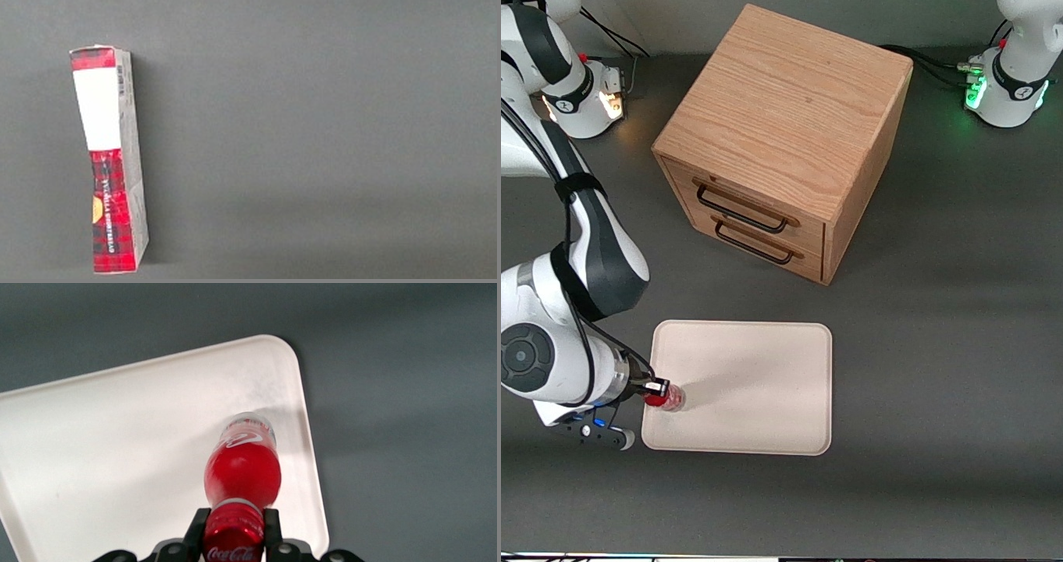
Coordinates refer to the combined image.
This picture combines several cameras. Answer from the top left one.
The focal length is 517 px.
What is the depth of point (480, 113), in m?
0.52
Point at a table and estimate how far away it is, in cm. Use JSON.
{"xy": [381, 35], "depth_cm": 50.8}
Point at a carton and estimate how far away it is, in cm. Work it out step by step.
Location: (111, 161)
Opposite edges: (99, 45), (124, 273)
Apparent size = √((124 − 99)² + (273 − 45)²) = 229 px
Physical size ≈ 21.6 cm
Distance = focal length × physical size ÷ apparent size = 517 × 21.6 ÷ 229 = 48.8 cm
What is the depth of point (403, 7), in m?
0.50
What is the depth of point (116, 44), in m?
0.53
